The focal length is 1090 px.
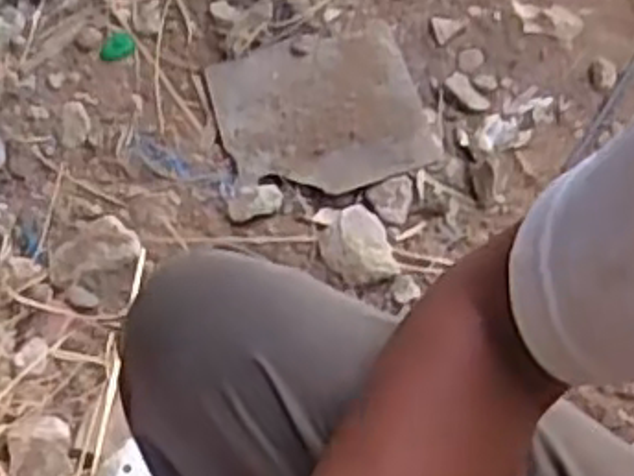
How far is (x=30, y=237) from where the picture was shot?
110.7 centimetres

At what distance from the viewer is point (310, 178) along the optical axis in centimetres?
113.2

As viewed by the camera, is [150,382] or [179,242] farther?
[179,242]

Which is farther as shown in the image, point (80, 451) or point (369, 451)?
point (80, 451)

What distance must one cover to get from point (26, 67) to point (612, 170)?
94.4 cm

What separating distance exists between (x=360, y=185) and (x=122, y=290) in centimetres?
26.6

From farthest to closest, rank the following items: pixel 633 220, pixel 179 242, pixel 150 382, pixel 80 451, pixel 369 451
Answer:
1. pixel 179 242
2. pixel 80 451
3. pixel 150 382
4. pixel 369 451
5. pixel 633 220

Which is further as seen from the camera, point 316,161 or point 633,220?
point 316,161

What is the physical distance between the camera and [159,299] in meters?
0.518

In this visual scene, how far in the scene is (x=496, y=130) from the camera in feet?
3.750

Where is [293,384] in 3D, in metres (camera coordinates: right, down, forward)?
(-0.010, 0.066, 0.489)

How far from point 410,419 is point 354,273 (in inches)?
23.09

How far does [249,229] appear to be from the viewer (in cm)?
110.2

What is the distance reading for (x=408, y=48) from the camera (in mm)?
1210

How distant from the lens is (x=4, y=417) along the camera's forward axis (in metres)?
0.965

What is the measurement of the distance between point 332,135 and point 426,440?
0.738 m

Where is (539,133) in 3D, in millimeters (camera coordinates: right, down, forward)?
(231, -108, 1145)

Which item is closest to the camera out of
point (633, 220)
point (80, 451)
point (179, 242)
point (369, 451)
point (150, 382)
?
point (633, 220)

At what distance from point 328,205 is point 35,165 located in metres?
0.314

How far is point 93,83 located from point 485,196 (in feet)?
1.481

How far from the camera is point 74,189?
1.127 meters

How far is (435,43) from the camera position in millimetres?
1215

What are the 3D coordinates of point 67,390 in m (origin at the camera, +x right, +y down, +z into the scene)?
(-0.234, 0.143, 1.012)
